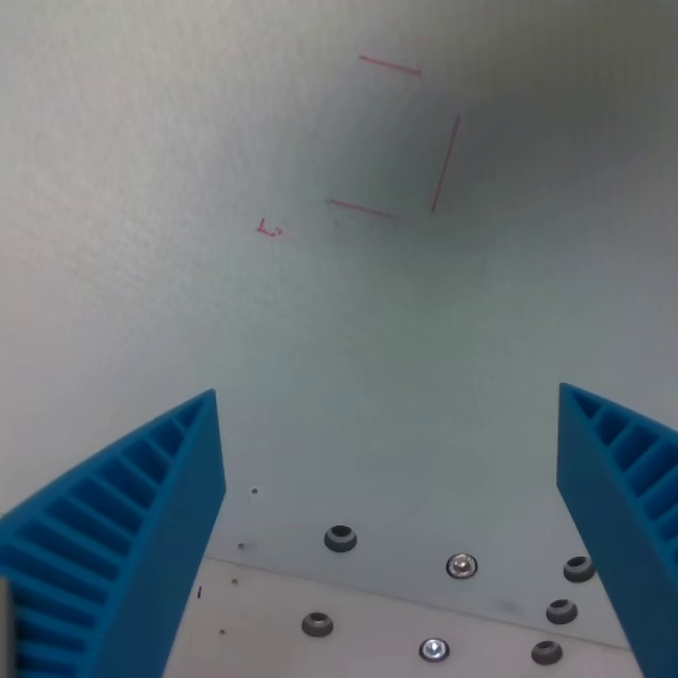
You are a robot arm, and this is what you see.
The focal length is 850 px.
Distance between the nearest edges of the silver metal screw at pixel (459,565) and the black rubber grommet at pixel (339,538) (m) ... 0.052
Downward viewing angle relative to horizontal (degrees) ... 68
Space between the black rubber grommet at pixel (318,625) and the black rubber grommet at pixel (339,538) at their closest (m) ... 0.042
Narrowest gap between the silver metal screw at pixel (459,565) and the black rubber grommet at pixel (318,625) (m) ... 0.074
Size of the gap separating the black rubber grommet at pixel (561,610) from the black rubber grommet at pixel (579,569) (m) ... 0.013
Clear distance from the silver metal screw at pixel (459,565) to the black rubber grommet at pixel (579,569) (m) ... 0.049
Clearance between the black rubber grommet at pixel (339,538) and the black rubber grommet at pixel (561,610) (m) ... 0.116
